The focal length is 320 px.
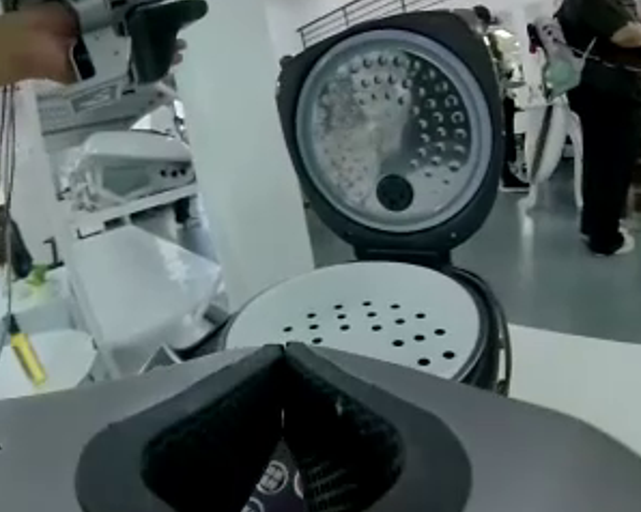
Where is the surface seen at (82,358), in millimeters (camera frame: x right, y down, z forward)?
(-655, 318, 785)

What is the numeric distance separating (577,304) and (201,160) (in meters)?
1.598

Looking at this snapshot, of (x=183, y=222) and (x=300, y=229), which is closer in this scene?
(x=300, y=229)

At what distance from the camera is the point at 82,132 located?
141.8 cm

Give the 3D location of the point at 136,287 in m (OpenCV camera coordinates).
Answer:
(-0.801, 0.162, 1.314)

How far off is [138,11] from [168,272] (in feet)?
4.485

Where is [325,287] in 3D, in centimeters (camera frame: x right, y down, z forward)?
(0.7, 3.8, 40.4)

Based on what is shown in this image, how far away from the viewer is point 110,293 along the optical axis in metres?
1.278

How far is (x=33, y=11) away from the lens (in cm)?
14.8

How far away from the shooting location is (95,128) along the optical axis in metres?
1.429

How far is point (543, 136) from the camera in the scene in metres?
1.962

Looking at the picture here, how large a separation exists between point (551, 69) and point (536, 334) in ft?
4.439

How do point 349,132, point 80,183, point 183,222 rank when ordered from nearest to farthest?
point 349,132
point 80,183
point 183,222

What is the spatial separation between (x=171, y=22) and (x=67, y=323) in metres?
1.477

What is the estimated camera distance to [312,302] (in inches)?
15.75

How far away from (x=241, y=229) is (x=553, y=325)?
1.256 metres

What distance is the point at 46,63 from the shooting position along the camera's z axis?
0.176m

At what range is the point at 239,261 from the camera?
96.7cm

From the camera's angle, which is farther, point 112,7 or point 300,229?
point 300,229

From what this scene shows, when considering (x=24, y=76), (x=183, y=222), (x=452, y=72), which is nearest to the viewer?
(x=24, y=76)

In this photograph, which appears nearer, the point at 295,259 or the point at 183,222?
the point at 295,259

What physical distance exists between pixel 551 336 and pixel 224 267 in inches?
35.03

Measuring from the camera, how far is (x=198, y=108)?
0.813 meters
